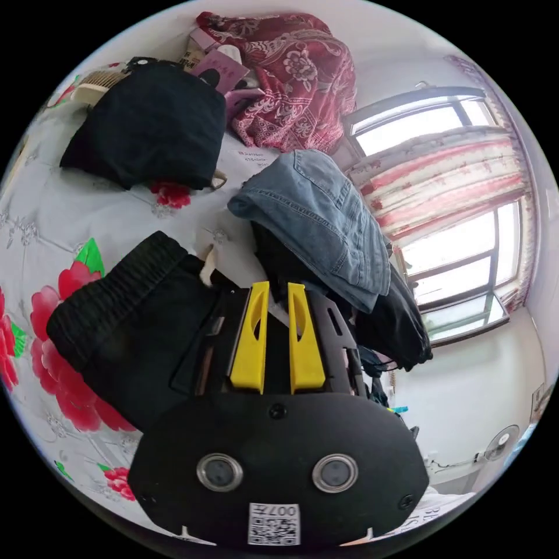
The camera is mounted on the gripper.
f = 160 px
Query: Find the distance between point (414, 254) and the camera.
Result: approx. 1.678 meters
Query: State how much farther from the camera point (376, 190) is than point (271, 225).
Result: approx. 0.885 meters
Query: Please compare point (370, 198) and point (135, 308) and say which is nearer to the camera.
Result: point (135, 308)
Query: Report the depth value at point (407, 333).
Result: approx. 0.324 meters
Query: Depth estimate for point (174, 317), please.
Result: approx. 0.190 meters
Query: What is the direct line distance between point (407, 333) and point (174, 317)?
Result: approx. 0.483 meters
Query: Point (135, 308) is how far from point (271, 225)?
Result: approx. 0.242 meters
